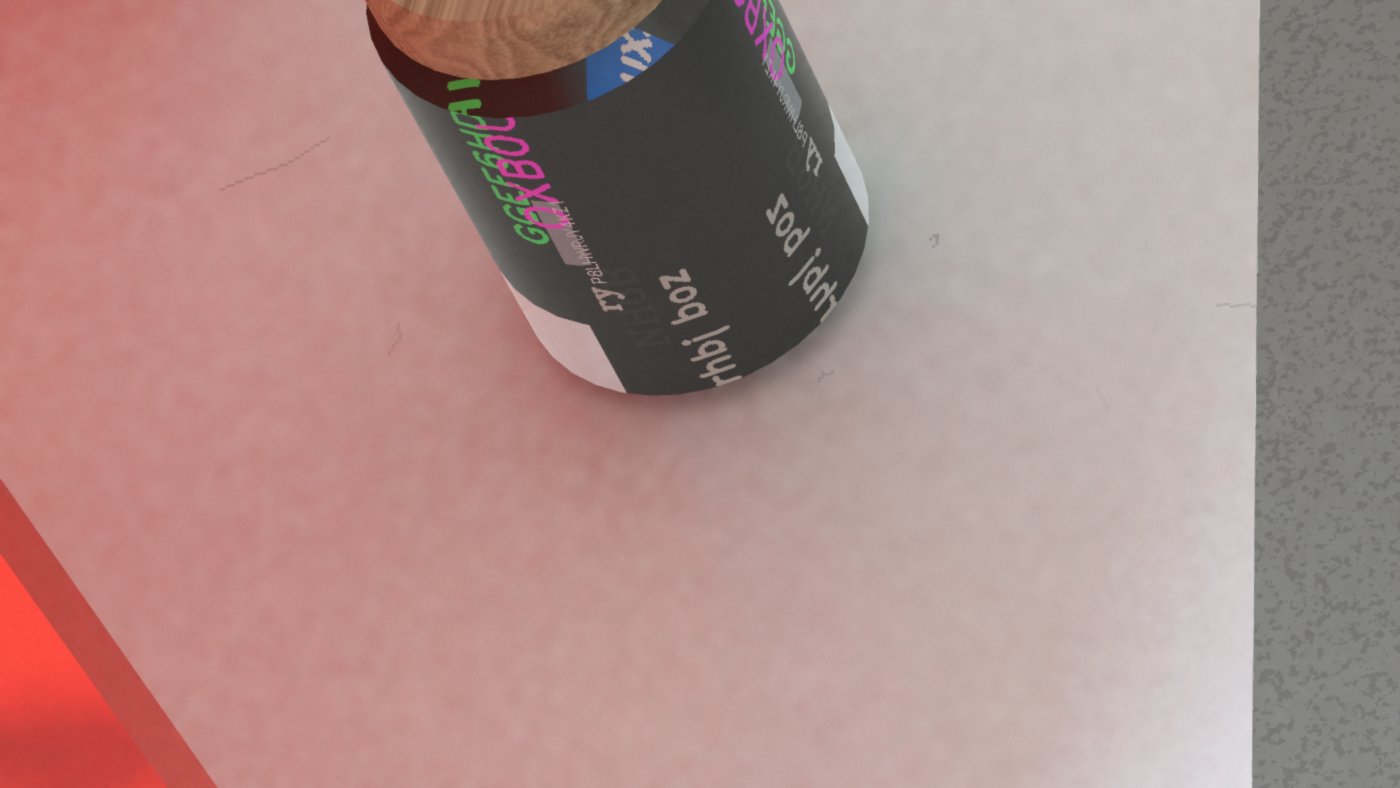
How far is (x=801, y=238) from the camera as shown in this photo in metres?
1.073

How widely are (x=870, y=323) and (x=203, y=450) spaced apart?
0.123 meters

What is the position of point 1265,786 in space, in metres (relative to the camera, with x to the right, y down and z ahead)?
(0.155, 0.107, 1.735)

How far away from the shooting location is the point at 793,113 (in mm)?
1061

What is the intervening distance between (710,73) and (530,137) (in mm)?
31

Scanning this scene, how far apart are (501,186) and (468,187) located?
0.011 m

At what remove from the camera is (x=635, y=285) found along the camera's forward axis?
3.485 ft

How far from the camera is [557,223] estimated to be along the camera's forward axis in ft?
3.444

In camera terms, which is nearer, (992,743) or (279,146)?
(992,743)

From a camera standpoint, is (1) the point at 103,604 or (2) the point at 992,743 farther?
(1) the point at 103,604

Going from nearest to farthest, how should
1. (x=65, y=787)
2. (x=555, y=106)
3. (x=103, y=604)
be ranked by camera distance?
(x=65, y=787), (x=555, y=106), (x=103, y=604)

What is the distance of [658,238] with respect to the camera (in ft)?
3.455

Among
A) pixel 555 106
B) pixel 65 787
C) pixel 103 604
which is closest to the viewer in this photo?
pixel 65 787

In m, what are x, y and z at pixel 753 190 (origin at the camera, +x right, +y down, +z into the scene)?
(0.009, -0.034, 1.057)

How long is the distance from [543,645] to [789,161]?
0.302ft

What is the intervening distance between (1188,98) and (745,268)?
88 millimetres

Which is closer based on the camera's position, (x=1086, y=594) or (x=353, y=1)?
(x=1086, y=594)

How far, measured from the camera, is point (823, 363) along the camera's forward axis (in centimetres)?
109.0

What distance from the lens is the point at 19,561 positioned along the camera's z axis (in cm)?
75.3

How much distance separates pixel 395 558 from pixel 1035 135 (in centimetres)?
13.3

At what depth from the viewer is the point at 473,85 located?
3.373 feet

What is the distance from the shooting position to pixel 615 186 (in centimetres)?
104.1

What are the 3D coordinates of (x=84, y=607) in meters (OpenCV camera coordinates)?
(-0.075, 0.026, 0.776)
